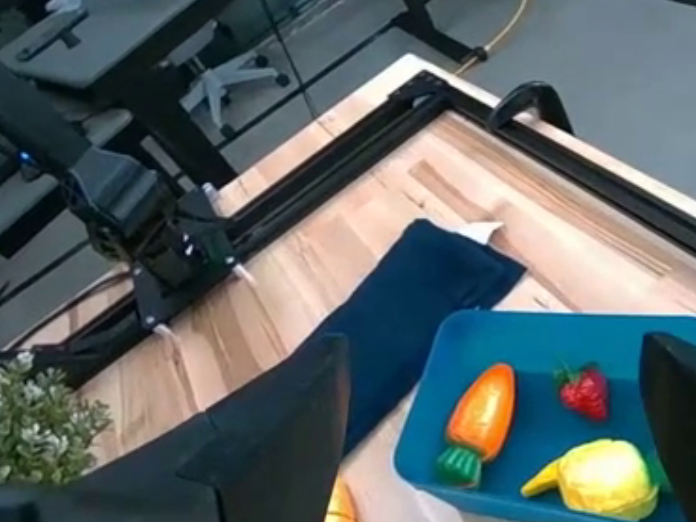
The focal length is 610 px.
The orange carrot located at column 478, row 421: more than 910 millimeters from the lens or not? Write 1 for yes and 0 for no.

0

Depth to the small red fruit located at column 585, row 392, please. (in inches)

15.1 inches

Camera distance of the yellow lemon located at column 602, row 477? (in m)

0.324 meters

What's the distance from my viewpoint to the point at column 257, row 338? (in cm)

63.4 centimeters

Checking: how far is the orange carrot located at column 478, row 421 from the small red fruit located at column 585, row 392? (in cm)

7.4 centimeters

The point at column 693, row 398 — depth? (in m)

0.080 meters

